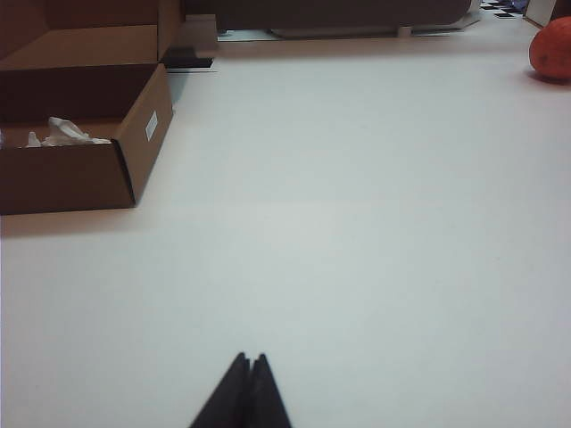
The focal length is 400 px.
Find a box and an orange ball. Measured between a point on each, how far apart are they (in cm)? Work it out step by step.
Box: at (80, 60), depth ~ 46.6 cm
Orange ball: at (550, 49), depth ~ 50.8 cm
Gap across the image ~ 56.5 cm
Depth gap = 50.8 - 46.6 = 4.2 cm
Straight-line distance = sqrt(gap across the image**2 + depth gap**2) = sqrt(56.5**2 + 4.2**2) = 56.7 cm
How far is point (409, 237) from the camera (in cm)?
30.3
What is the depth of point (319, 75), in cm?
57.7
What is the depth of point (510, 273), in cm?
27.3
